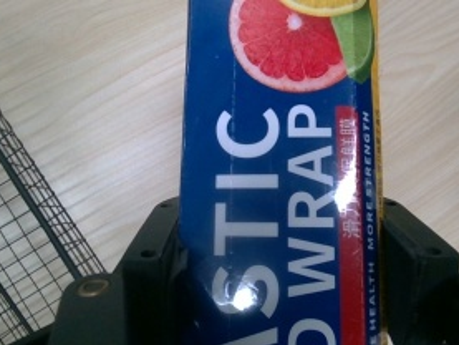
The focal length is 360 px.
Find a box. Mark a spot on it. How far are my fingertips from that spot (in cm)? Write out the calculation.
Where the fingertips would meet: at (271, 223), depth ~ 11.4 cm
Box: at (279, 166), depth ~ 8.2 cm
Ahead = object depth - fingertip depth = 8.2 - 11.4 = -3.2 cm
Right of the fingertips ~ -0.1 cm
Down from the fingertips ~ -1.5 cm
Total distance = sqrt(ahead**2 + right**2 + down**2) = sqrt((-3.2)**2 + (-0.1)**2 + (-1.5)**2) = 3.5 cm
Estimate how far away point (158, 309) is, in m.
0.073
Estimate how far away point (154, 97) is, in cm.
30.5
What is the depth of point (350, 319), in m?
0.077
